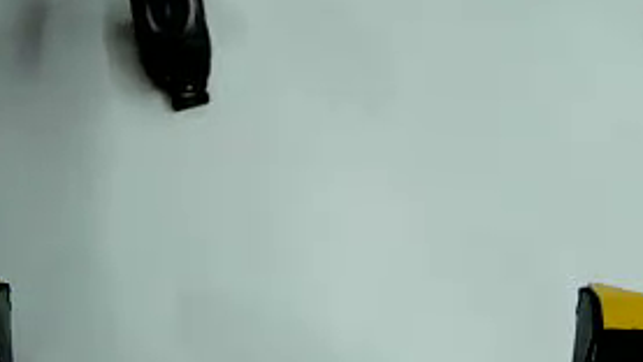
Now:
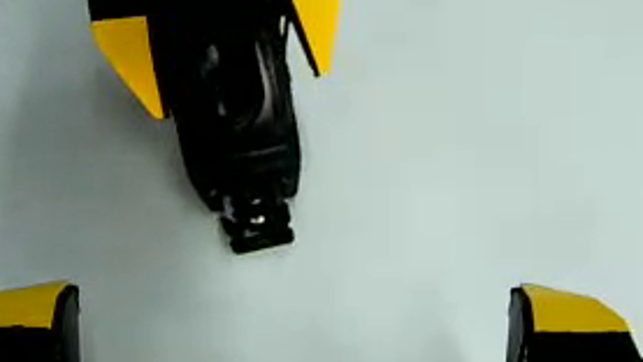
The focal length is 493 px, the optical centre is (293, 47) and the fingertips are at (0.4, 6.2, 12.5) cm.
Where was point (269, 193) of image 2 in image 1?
[198, 74]
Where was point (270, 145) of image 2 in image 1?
[195, 38]
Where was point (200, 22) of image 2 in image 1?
out of view
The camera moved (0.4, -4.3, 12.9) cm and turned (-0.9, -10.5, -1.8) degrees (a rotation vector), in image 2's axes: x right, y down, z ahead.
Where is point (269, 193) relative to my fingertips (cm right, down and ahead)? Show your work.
Match in image 1: (198, 74)
Lens distortion: small
With the camera's turn undone = (198, 74) rotated by (0.9, 10.5, 1.8) degrees = (289, 64)
Shift in y = 64 − 193 = -129 px
Pixels from centre = 64 − 47 = 17 px
Depth = (focal length × move down − pixels from centre × move ahead) / shift = (493 × (-4.3) − 17 × 12.9) / (-129) = (-2119.9 − 219.3) / (-129) = -2339.2 / (-129) = 18.1 cm
Right of the camera = (x − centre x) × depth / focal length = (269 − 293) × 18.1 / 493 = -0.9 cm
Down from the camera = (y − centre y) × depth / focal length = (193 − 47) × 18.1 / 493 = 5.4 cm
From the fingertips = (right, down, depth) − fingertips = (-0.9, 5.4, 18.1) − (0.4, 6.2, 12.5) = (-1.3, -0.8, 5.6) cm
Is that point where the fingertips would close? no
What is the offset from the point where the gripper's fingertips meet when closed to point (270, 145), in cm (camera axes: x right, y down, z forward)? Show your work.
Match in image 1: (195, 38)
Lens distortion: small
With the camera's turn undone = (195, 38) rotated by (0.9, 10.5, 1.8) degrees = (287, 29)
Shift in y = 29 − 145 = -116 px
Pixels from centre = 29 − 47 = -18 px
Depth = (focal length × move down − pixels from centre × move ahead) / shift = (493 × (-4.3) − (-18) × 12.9) / (-116) = (-2119.9 − (-232.2)) / (-116) = -1887.7 / (-116) = 16.3 cm
Right of the camera = (x − centre x) × depth / focal length = (270 − 293) × 16.3 / 493 = -0.8 cm
Down from the camera = (y − centre y) × depth / focal length = (145 − 47) × 16.3 / 493 = 3.2 cm
From the fingertips = (right, down, depth) − fingertips = (-0.8, 3.2, 16.3) − (0.4, 6.2, 12.5) = (-1.2, -3.0, 3.8) cm
Is that point where the fingertips would close? no
